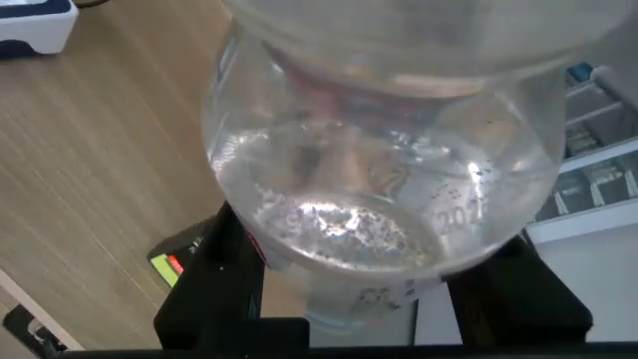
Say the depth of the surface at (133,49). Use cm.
~41.3 cm.
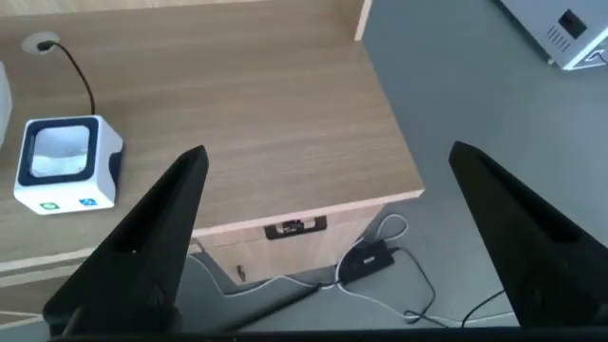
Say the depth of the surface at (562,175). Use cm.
~140.1 cm.
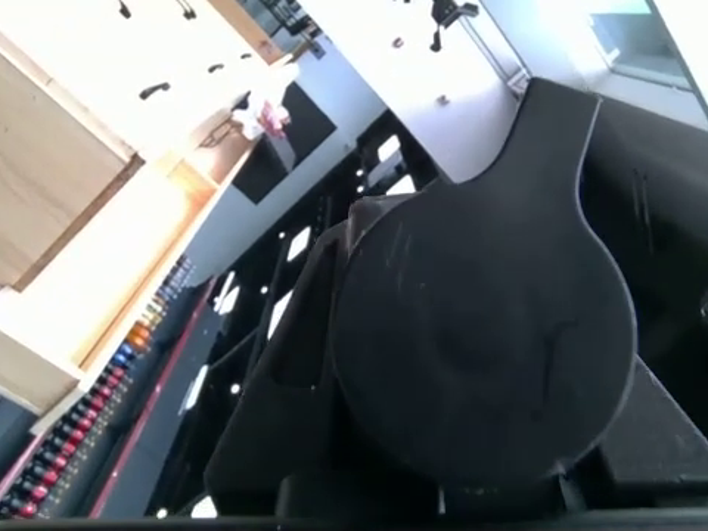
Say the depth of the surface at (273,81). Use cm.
~162.9 cm.
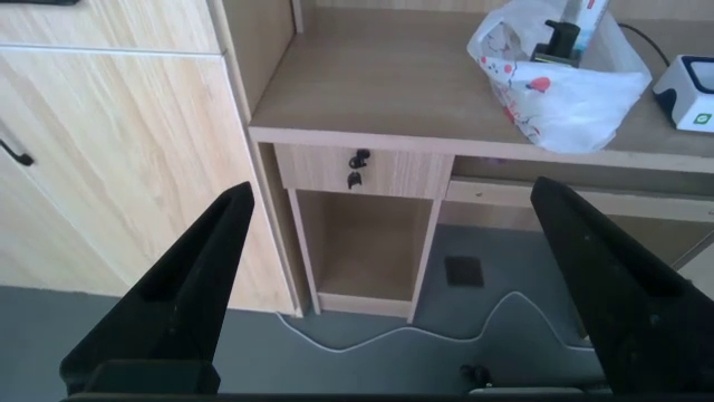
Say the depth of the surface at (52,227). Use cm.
~78.5 cm.
